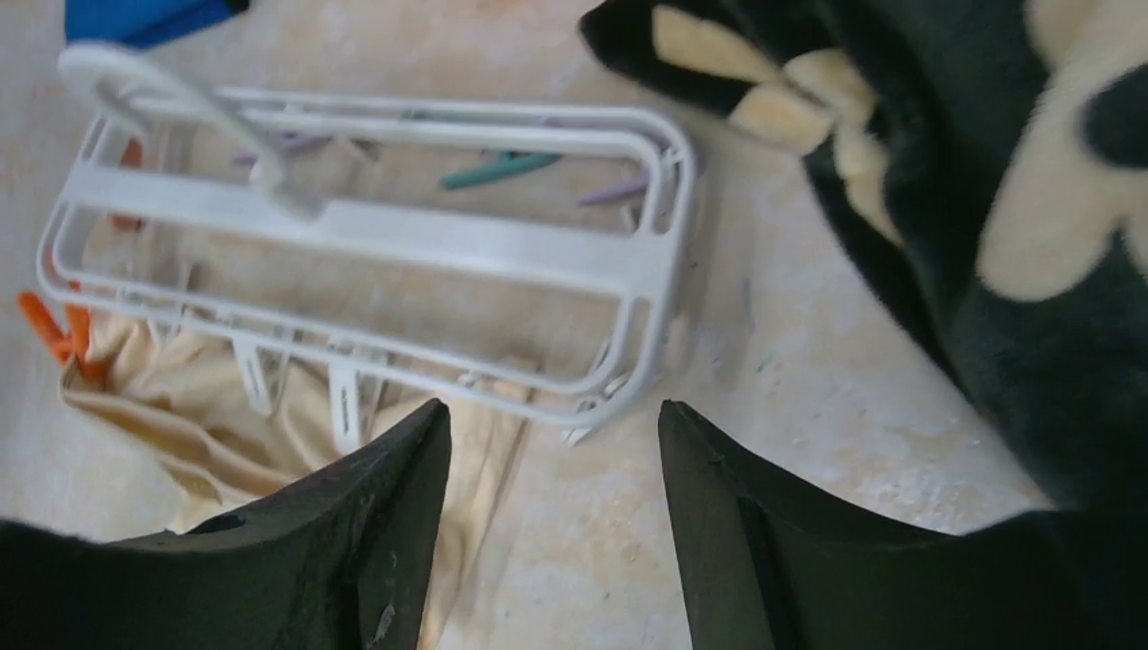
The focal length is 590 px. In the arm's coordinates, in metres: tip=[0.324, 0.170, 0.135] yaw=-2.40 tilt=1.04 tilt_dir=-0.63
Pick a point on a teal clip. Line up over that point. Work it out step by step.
Teal clip: pixel (516, 163)
Spot straight below the gripper: (621, 410)
Error right in the picture ~ -0.058 m
Error up in the picture ~ 0.117 m
Picture right, in the arm's axes = (cos(yaw), sin(yaw)) = (cos(-2.40), sin(-2.40)) = (-0.737, -0.675)
Picture up, in the arm's axes = (-sin(yaw), cos(yaw)) = (0.675, -0.737)
Move = error right * picture right + error up * picture up = -0.058 * (-0.737, -0.675) + 0.117 * (0.675, -0.737) = (0.122, -0.047) m
Goal = tip + move = (0.324, 0.170) + (0.122, -0.047) = (0.446, 0.123) m
Distance to move = sqrt(0.122**2 + (-0.047)**2) = 0.131 m
Lined up before moving (within 0.02 m)? 0.131 >= 0.02, so no
